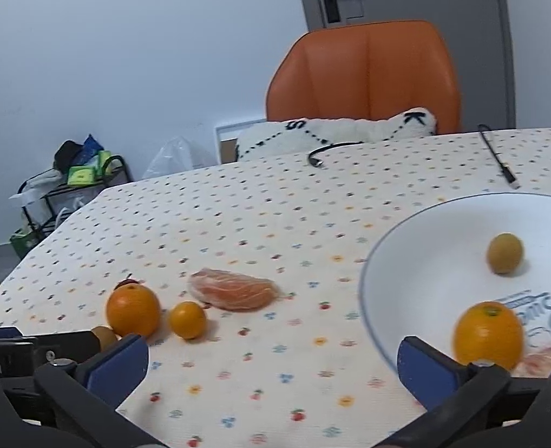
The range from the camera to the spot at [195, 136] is 182.7 cm.
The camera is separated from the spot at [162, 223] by 44.6 cm.
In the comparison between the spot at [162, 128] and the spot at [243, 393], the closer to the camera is the spot at [243, 393].
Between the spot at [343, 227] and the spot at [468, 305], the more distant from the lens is the spot at [343, 227].
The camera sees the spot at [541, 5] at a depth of 105.5 cm.
